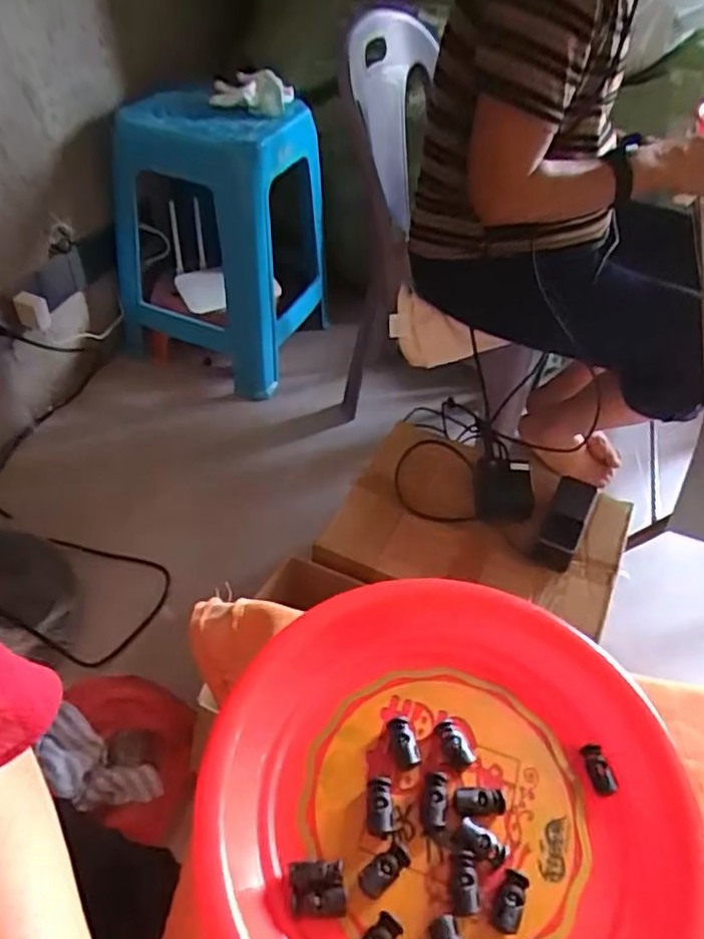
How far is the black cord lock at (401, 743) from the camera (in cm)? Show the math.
Opposite edges: (394, 717), (410, 770)
Real size ≈ 3.2 cm
Size in pixels = √((410 - 394)² + (770 - 717)²) = 55 px
Focal length ≈ 670 px
Depth = focal length · real size / size in pixels = 670 · 3.2 / 55 = 39.0 cm
